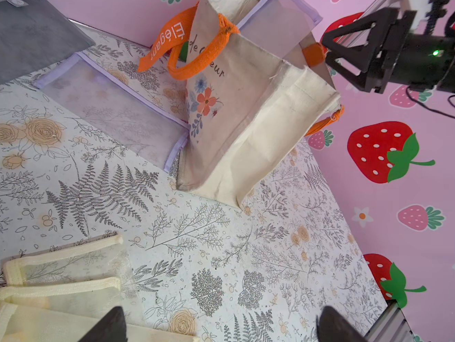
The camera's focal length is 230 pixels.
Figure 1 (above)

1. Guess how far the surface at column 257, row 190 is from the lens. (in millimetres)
525
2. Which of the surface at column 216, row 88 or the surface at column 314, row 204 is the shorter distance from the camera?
surface at column 216, row 88
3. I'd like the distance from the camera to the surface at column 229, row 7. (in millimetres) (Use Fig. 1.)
406
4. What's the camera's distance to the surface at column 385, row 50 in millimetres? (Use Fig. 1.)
282
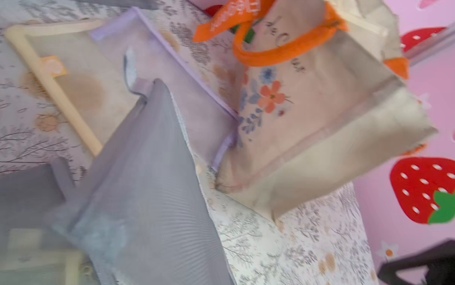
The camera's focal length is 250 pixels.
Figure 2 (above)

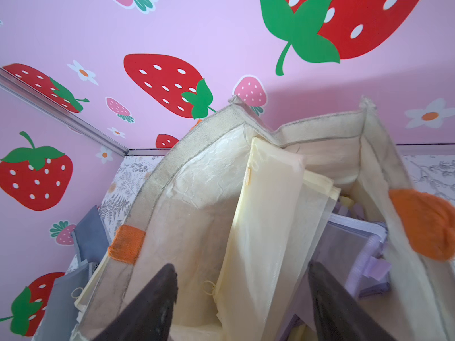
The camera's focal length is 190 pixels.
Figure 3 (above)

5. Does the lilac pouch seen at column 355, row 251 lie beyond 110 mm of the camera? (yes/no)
yes
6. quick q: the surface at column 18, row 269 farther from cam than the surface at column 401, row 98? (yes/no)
yes
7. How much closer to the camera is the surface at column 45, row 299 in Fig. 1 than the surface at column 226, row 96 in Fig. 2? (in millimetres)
238
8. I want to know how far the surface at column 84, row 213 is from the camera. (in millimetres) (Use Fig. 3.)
736
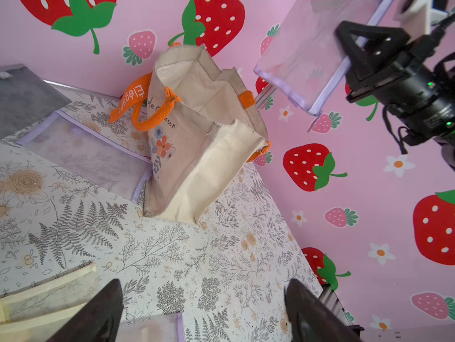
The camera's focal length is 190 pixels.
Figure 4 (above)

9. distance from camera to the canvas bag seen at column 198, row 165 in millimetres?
331
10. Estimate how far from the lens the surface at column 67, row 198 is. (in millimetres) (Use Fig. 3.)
696
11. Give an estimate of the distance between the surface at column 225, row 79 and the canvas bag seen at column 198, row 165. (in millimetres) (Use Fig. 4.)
252
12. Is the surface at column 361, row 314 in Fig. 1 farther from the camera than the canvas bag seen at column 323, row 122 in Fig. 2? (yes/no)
yes
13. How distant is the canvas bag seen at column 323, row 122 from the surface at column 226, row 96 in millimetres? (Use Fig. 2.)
208
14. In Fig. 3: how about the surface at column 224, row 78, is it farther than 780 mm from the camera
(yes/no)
no
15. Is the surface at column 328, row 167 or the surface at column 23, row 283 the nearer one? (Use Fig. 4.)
surface at column 23, row 283
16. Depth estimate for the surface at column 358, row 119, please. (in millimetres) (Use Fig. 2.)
283
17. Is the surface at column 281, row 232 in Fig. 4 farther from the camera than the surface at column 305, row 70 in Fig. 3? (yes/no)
yes
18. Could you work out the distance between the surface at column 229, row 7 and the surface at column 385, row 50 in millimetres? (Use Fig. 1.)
254
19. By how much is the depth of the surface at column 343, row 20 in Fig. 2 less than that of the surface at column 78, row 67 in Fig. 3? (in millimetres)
189
